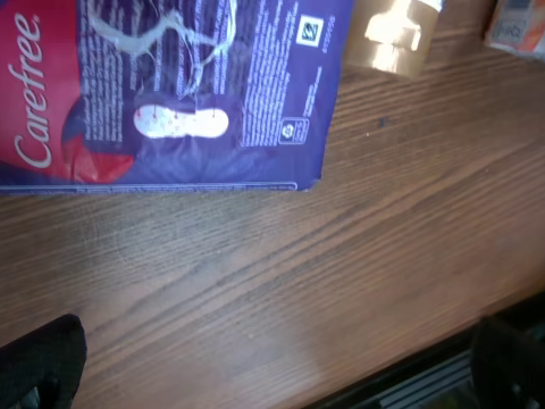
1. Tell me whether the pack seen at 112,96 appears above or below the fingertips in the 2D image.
above
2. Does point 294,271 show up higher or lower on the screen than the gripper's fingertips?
higher
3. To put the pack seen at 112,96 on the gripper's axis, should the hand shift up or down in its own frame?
up
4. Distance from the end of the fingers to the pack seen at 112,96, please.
0.081m
